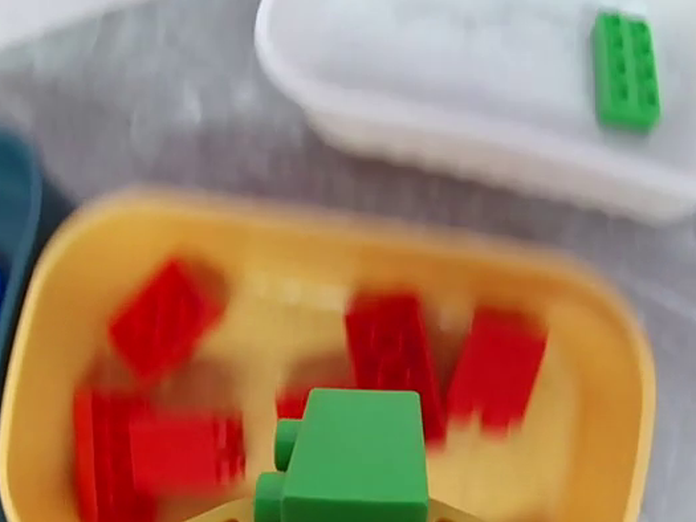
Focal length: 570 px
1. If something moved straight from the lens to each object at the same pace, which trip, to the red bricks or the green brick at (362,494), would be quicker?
the green brick
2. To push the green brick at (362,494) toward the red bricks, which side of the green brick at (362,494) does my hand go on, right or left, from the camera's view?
right
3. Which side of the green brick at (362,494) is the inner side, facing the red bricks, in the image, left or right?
left
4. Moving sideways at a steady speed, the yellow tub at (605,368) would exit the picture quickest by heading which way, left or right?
right
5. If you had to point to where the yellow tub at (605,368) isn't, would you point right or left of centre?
left
